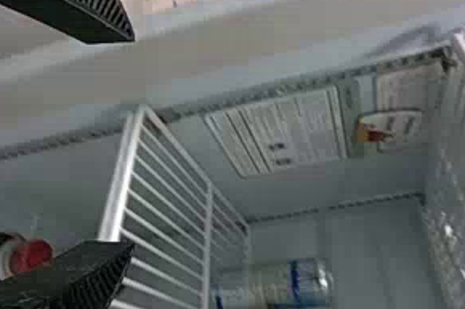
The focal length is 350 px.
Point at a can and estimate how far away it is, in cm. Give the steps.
Location: (273, 287)
Edges: (211, 292), (333, 281)
Apparent size = sqrt((333 - 211)^2 + (292 - 281)^2) = 122 px
Physical size: about 13.0 cm
Depth = focal length * physical size / apparent size = 350 * 13.0 / 122 = 37.3 cm
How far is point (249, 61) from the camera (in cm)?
31.1
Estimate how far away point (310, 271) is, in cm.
36.1
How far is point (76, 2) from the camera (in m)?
0.139
